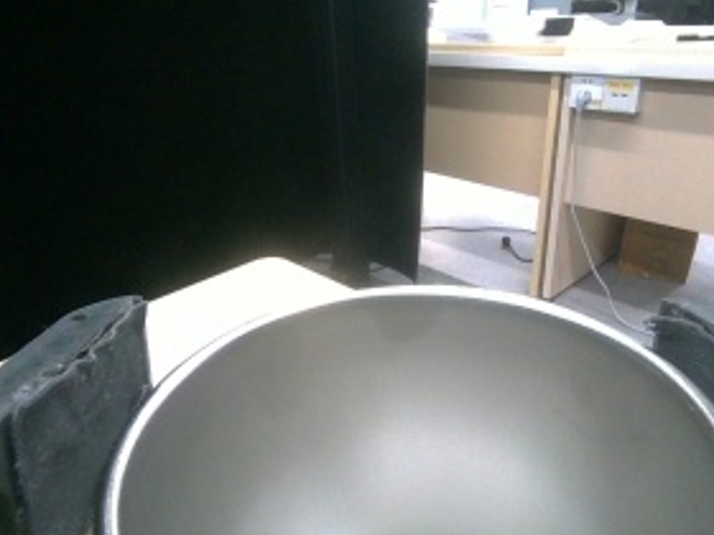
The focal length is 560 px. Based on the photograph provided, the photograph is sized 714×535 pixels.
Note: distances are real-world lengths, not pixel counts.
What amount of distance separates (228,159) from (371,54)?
43.2 cm

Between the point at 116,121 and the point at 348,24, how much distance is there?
60.7 centimetres

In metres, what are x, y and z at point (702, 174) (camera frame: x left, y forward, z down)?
(-0.810, 1.320, -0.218)

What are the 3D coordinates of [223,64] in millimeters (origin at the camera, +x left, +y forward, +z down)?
(284, 1173, -429)

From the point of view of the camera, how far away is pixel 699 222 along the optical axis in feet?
4.457

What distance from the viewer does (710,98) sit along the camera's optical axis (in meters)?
1.259

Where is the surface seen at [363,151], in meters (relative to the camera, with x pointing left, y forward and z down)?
(-0.015, 1.459, -0.303)

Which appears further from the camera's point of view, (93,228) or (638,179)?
(638,179)

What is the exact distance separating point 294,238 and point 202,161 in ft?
1.138

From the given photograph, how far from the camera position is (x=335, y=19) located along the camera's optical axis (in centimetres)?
130.5

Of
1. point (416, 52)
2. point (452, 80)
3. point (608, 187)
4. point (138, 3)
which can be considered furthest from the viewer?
point (452, 80)

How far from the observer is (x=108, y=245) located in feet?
3.562

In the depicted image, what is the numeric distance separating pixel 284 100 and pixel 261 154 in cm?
13.9

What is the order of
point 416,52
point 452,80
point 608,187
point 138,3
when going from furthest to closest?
1. point 452,80
2. point 608,187
3. point 416,52
4. point 138,3

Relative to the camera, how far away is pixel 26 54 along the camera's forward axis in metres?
0.896

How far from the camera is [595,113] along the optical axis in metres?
1.435

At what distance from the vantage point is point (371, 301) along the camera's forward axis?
4.20 inches

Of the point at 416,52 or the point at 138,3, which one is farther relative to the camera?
the point at 416,52

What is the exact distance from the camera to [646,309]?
1664 mm

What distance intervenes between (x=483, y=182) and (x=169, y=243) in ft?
3.272

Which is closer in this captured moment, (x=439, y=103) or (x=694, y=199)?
(x=694, y=199)

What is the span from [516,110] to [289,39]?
0.681 metres

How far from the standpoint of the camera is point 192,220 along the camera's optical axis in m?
1.217
